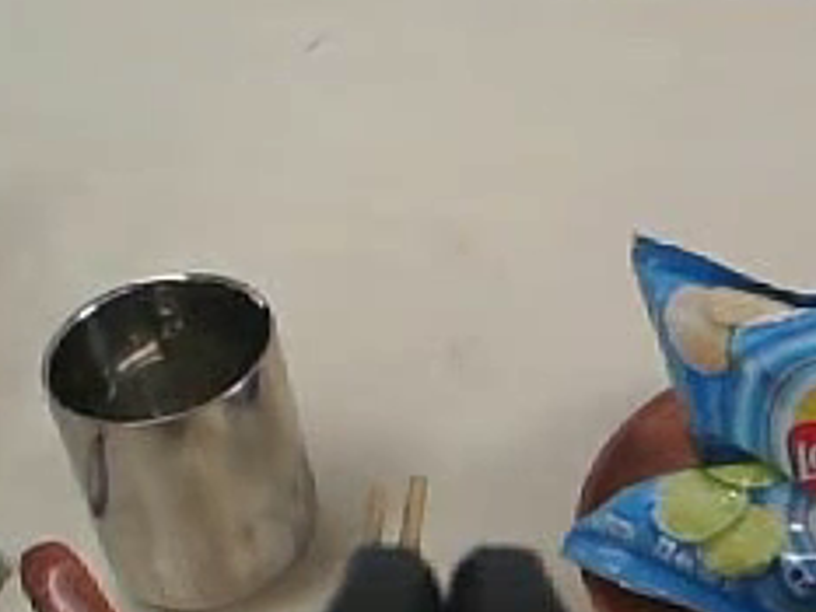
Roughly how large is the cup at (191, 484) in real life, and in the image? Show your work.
Real size: about 9.8 cm
Endpoints: (141, 280), (220, 603)
Apparent size = sqrt((220 - 141)^2 + (603 - 280)^2) = 333 px
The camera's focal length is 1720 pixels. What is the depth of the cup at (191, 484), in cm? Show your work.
Distance from the camera = focal length * real size / apparent size = 1720 * 9.8 / 333 = 50.6 cm
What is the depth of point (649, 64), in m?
0.713
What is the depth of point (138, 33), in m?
0.809
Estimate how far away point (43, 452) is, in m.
0.575
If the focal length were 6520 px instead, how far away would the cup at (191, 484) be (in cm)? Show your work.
Distance from the camera = focal length * real size / apparent size = 6520 * 9.8 / 333 = 191.9 cm
